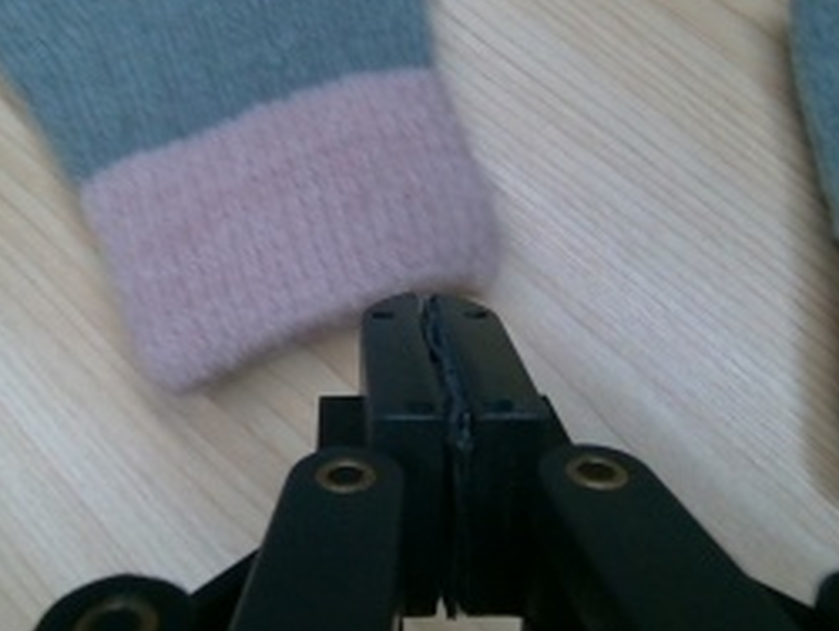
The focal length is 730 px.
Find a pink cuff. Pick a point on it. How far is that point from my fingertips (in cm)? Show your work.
Where the fingertips would meet: at (418, 344), depth: about 11.2 cm
Pink cuff: at (297, 223), depth: about 16.8 cm
Ahead = object depth - fingertip depth = 16.8 - 11.2 = 5.6 cm
Right of the fingertips: about -2.4 cm
Down from the fingertips: about -2.5 cm
Distance = sqrt(ahead^2 + right^2 + down^2) = sqrt(5.6^2 + (-2.4)^2 + (-2.5)^2) = 6.6 cm
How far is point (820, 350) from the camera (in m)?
0.159
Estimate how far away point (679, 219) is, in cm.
16.7
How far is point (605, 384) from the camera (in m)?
0.158
